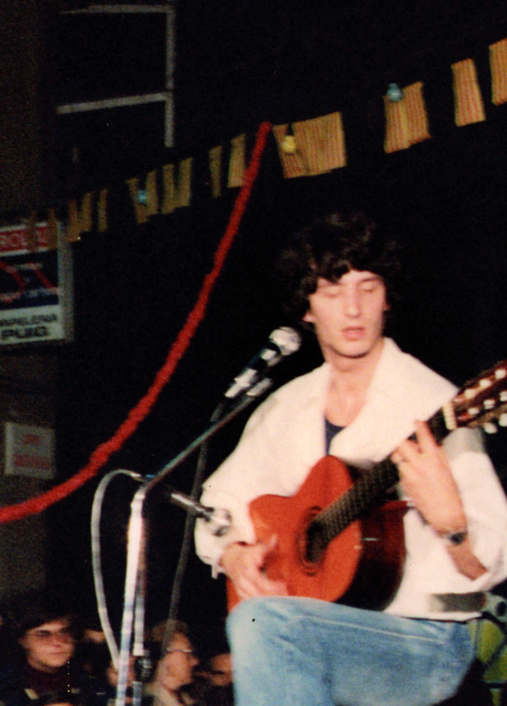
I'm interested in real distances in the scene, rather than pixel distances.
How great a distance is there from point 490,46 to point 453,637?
1.53 meters

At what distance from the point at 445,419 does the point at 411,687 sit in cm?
53

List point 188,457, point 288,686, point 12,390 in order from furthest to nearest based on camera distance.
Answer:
point 12,390 → point 188,457 → point 288,686

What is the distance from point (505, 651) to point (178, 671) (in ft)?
3.11

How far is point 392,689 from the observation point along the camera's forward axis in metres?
2.45

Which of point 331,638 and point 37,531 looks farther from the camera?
point 37,531

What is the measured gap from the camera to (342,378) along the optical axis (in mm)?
3029

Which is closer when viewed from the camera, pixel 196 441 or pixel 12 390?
pixel 196 441

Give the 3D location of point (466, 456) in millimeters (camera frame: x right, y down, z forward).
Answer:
(454, 220, 2736)

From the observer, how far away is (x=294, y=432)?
9.82 ft

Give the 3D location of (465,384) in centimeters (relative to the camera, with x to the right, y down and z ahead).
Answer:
(43, 6, 261)

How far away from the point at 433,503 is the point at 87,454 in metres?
1.70

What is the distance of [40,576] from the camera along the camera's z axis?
13.3 ft

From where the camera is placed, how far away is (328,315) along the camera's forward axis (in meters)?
3.10

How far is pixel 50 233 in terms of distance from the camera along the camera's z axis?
4.14 m

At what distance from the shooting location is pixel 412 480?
252cm

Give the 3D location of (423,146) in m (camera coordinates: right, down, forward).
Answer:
(0.45, -0.55, 3.45)

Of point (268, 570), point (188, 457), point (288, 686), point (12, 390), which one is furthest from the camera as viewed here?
point (12, 390)

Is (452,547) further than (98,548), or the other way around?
(98,548)

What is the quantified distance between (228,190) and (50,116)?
0.89 meters

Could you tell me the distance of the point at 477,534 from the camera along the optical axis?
265cm

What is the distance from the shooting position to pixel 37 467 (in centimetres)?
412

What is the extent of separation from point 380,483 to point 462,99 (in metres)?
1.21
